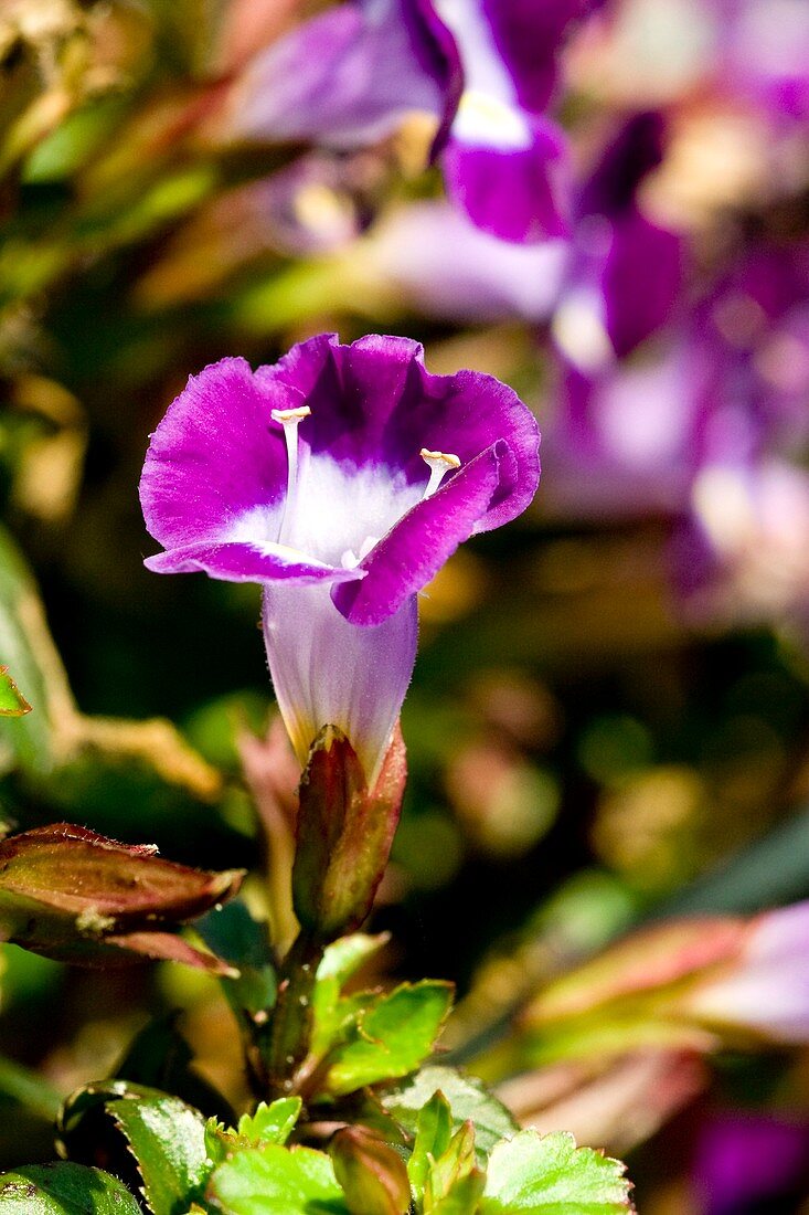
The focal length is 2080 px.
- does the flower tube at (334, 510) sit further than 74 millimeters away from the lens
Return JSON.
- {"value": true}
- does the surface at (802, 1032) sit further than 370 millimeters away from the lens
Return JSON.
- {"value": false}
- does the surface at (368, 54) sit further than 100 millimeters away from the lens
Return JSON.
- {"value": true}
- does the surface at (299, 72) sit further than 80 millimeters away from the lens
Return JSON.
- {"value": true}
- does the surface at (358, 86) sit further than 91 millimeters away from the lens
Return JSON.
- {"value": true}
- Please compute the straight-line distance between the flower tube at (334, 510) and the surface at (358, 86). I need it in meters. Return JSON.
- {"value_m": 0.066}
